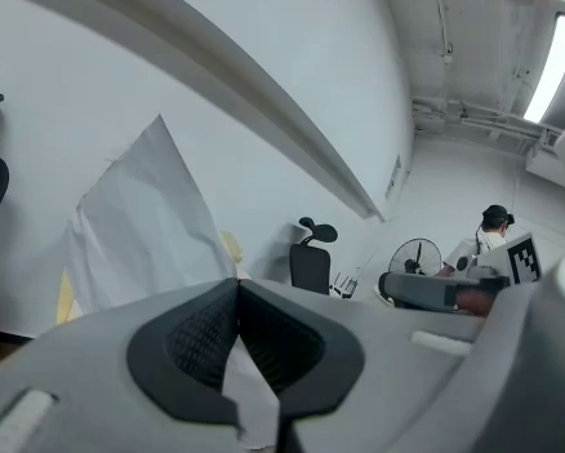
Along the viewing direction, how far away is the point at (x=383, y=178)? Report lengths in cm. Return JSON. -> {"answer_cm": 221.7}
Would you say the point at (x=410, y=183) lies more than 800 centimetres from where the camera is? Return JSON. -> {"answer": false}
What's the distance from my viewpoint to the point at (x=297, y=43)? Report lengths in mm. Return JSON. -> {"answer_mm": 579}
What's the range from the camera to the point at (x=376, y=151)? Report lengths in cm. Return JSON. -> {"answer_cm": 169.2}
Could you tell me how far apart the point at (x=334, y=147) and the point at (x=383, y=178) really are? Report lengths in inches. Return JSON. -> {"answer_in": 57.3}
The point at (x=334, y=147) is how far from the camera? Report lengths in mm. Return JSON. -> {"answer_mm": 1072}
